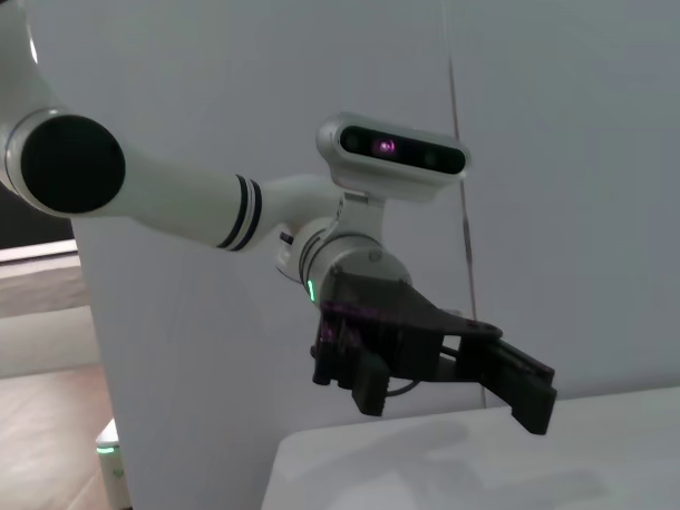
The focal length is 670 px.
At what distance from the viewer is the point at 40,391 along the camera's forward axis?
2.50 m

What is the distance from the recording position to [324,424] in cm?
75.5

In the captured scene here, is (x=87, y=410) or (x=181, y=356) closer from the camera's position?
(x=181, y=356)

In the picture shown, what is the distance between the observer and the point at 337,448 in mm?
716

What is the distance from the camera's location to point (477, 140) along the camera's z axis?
2.199 feet

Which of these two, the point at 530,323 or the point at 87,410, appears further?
the point at 87,410

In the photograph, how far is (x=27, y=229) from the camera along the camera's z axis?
272.4 cm

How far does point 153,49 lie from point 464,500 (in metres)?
0.50

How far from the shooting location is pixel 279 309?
0.71 metres

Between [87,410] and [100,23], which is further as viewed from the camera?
[87,410]

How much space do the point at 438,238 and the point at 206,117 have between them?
261mm

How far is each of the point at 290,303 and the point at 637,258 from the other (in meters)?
0.36

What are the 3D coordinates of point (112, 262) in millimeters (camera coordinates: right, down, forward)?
(-233, 7, 696)

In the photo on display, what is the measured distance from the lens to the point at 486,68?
66.0 cm

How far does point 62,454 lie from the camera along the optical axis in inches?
77.14

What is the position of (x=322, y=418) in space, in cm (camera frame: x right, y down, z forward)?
(-1.9, 18.0, 74.6)

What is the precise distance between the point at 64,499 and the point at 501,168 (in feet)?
4.96

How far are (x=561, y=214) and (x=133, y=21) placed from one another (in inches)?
18.12

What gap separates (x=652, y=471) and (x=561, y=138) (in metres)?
0.32

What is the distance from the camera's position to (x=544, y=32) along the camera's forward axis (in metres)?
0.66

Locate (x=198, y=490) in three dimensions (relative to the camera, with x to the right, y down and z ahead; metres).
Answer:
(-0.156, 0.261, 0.756)
